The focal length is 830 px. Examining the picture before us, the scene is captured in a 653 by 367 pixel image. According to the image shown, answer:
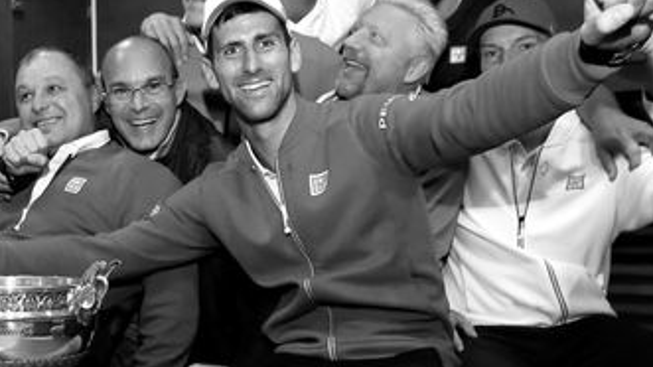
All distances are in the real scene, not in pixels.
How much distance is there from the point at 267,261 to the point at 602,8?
77 cm

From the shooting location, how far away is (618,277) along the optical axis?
102 inches

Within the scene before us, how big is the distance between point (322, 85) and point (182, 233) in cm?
61

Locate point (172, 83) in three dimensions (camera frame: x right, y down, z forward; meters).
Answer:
(-0.39, -0.25, 2.11)

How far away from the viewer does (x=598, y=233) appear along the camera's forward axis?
2.01m

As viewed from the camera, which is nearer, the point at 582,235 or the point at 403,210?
the point at 403,210

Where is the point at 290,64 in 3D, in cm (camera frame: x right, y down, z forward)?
(-8, -24, 176)

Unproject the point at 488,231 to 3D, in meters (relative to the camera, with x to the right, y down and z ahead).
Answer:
(0.38, 0.12, 2.02)

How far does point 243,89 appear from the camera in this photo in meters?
1.68

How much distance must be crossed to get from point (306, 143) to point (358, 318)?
361mm

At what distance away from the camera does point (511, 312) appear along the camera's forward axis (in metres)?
1.97

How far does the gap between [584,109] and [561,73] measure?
77 centimetres

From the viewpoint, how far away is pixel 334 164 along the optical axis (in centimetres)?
164

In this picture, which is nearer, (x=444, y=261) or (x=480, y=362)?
(x=480, y=362)

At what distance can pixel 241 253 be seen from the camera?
5.60ft

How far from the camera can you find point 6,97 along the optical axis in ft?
12.4

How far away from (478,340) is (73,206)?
98cm

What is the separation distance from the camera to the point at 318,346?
1632 millimetres

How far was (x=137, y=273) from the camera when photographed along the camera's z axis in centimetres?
174

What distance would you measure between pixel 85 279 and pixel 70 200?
51 centimetres
